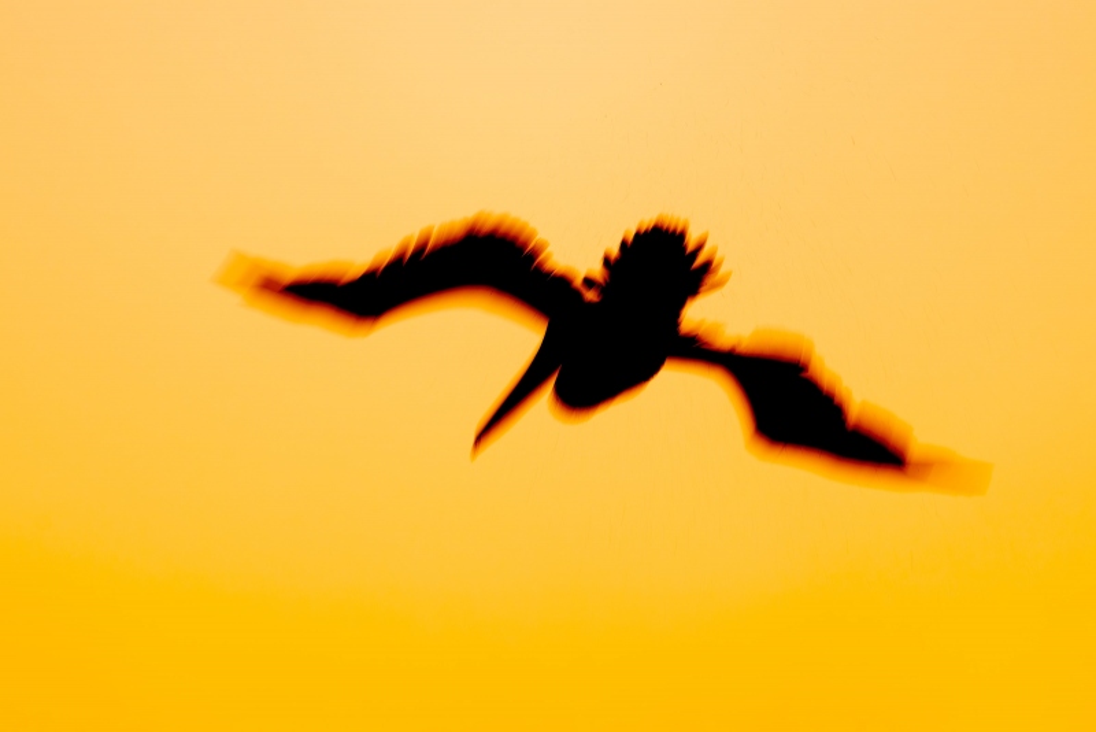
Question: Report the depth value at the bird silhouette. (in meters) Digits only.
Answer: 2.73

